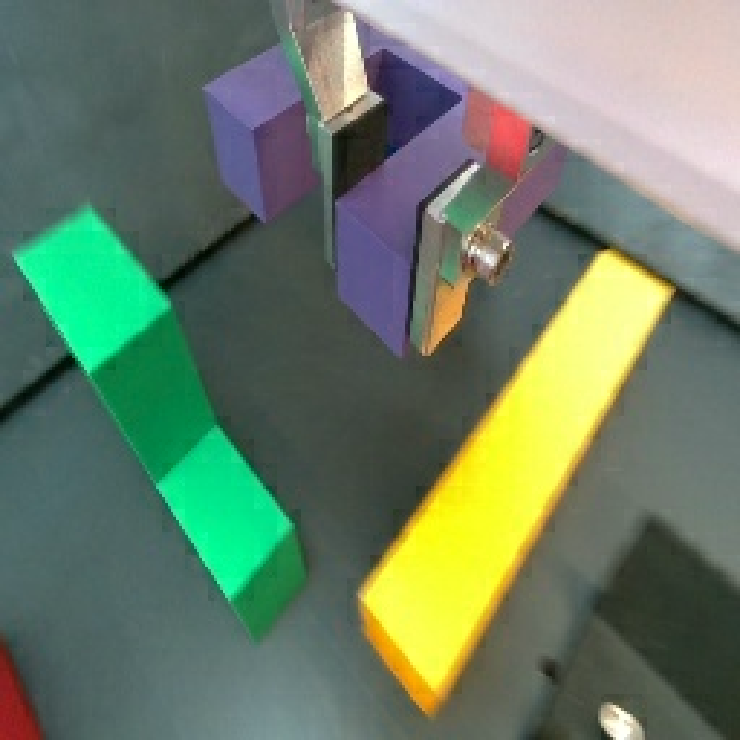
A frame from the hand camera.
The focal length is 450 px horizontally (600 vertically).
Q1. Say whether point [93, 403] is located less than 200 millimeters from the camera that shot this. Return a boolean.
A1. false

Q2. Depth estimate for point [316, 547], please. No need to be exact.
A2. 214 millimeters

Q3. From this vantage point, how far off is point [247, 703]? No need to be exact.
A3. 184 millimeters

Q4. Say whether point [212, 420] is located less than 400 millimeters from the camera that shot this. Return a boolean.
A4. true

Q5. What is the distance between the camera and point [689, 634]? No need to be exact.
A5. 173 millimeters

